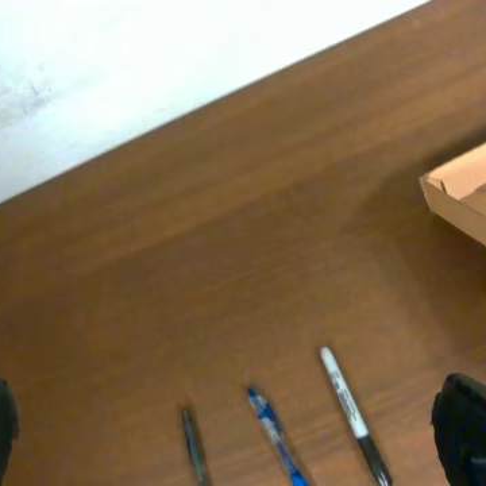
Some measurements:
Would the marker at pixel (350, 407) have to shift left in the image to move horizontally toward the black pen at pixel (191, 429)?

Yes.

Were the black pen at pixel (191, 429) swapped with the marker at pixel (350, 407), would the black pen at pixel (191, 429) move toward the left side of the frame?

No.

